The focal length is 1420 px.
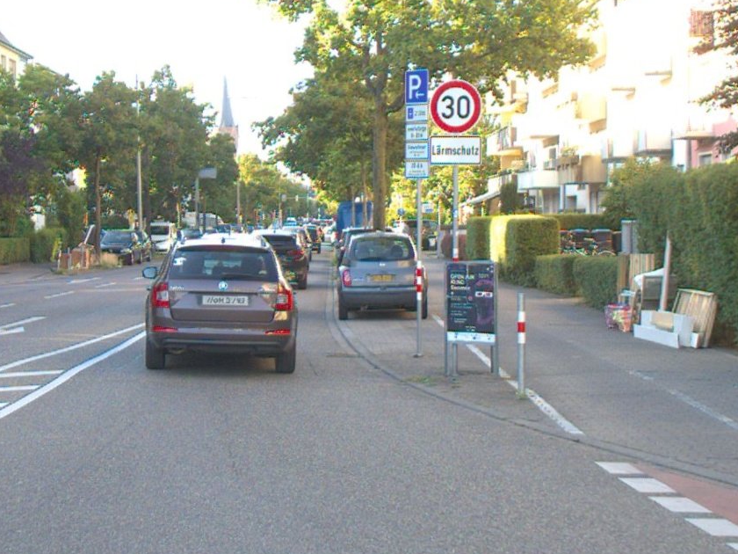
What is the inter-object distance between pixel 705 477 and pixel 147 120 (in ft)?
212

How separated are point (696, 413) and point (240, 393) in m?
4.29

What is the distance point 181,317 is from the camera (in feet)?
49.7

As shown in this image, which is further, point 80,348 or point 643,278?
point 643,278

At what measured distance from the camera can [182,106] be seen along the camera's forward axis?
77.6 meters

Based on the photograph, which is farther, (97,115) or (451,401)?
(97,115)

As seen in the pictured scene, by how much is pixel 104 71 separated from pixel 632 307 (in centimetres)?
3963

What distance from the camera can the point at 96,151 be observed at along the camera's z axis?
61.1 m

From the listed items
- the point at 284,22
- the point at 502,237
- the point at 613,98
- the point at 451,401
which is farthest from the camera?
the point at 613,98

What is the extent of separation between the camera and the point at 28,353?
17633 millimetres

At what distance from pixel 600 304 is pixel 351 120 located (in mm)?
18908

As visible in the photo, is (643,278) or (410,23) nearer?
(643,278)

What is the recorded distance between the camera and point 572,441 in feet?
37.8

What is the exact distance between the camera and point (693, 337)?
782 inches

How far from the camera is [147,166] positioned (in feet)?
247

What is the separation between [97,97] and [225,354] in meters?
44.4

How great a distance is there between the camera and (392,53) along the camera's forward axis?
1143 inches

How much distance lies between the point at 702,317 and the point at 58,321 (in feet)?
35.2

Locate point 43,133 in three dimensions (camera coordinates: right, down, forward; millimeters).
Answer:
(-13262, -5573, 56749)

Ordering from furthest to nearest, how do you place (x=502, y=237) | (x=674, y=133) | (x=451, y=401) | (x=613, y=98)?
(x=613, y=98)
(x=674, y=133)
(x=502, y=237)
(x=451, y=401)

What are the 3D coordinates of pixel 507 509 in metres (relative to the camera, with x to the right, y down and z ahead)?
(0.80, 1.30, 8.52)

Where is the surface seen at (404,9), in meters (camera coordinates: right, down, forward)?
(0.69, -5.02, 28.04)

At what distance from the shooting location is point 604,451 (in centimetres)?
1109
